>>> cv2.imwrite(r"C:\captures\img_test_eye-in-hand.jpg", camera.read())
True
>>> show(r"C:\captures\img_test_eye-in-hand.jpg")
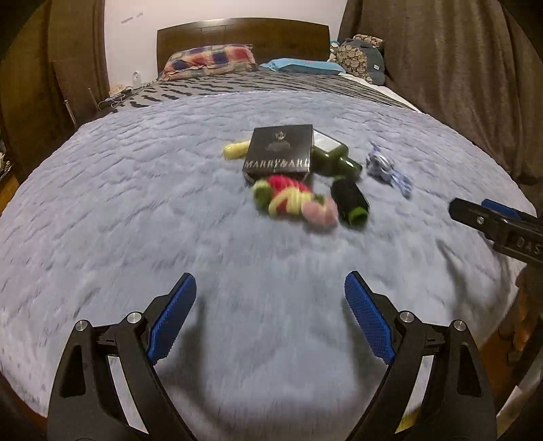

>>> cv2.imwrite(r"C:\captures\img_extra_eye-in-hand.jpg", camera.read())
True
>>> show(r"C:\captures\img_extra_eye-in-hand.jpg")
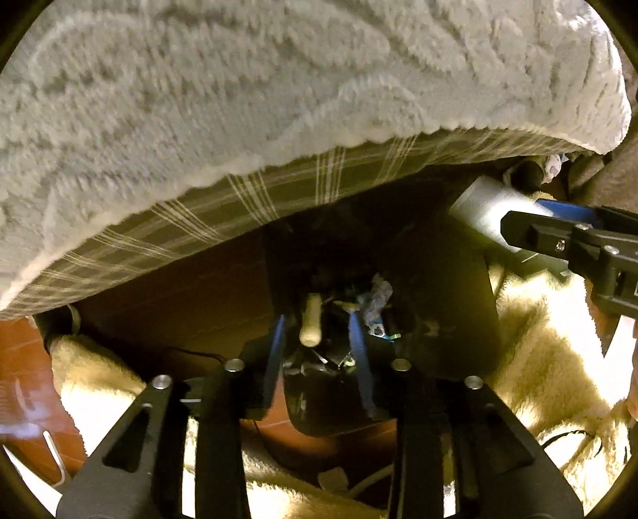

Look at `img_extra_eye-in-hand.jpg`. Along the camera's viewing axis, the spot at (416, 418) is 2 inches out.
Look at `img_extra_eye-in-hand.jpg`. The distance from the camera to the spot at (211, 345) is 12 inches.
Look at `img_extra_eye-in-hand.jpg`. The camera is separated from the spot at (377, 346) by 4 inches.
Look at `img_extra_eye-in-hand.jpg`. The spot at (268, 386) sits 3 inches from the camera.
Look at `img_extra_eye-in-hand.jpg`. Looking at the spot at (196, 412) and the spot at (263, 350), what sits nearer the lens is the spot at (196, 412).
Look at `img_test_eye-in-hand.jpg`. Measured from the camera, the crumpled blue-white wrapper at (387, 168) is 8 inches away.
